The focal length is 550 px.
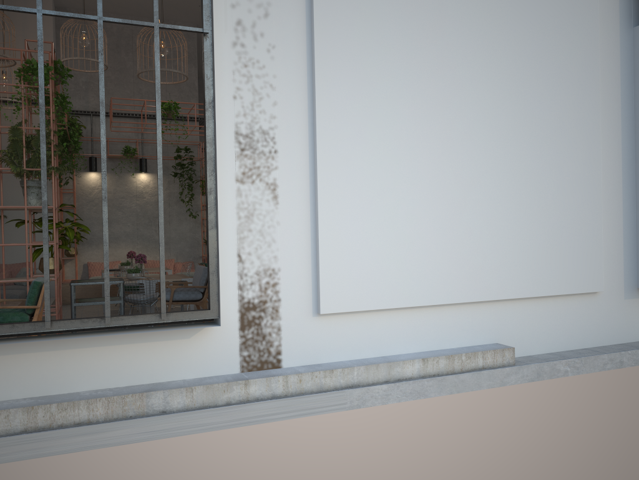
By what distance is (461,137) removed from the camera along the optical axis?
624 centimetres

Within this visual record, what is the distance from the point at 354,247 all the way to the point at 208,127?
6.22 ft

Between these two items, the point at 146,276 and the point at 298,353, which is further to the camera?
the point at 146,276

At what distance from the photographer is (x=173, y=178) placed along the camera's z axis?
48.5 feet

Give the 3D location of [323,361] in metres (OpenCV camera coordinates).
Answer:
(0.04, 1.25, 5.69)

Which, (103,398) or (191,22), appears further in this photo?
(191,22)

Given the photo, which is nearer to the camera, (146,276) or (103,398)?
(103,398)

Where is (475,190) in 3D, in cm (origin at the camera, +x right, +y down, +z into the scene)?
(178, -57, 631)

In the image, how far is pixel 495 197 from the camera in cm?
642

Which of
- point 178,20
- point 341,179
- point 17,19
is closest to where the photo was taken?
point 341,179

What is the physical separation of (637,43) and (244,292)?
6.12 m

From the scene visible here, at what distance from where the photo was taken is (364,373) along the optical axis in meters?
5.55

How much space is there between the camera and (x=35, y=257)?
22.8ft

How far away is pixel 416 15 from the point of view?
19.7 feet

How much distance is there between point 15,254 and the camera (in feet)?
41.4

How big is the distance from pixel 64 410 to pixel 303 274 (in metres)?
2.44

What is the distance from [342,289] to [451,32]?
10.3ft

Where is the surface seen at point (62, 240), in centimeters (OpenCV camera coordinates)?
(-352, 1, 758)

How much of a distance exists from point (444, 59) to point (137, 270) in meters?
5.76

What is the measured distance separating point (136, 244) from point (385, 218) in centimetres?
1017

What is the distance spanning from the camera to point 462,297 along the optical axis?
6249mm

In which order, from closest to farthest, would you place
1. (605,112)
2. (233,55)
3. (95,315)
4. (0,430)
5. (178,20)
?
(0,430), (233,55), (605,112), (95,315), (178,20)

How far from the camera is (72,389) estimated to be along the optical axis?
4.81 meters
